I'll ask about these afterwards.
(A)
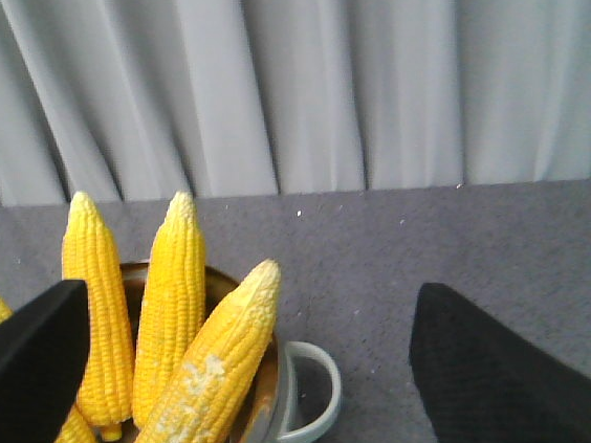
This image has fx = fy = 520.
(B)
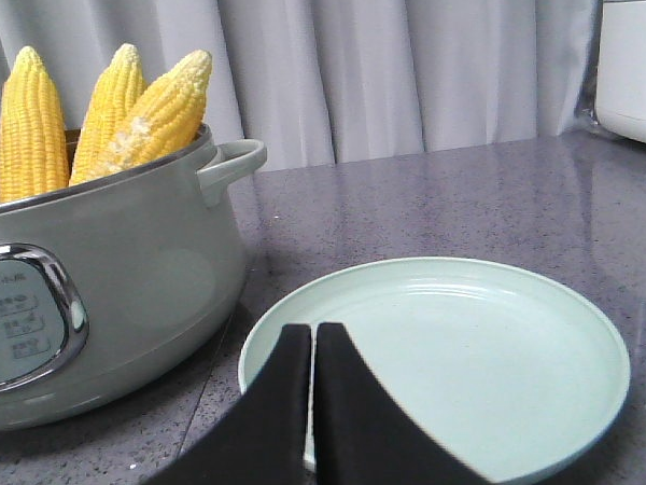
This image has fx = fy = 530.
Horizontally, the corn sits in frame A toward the left.
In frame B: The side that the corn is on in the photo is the left.
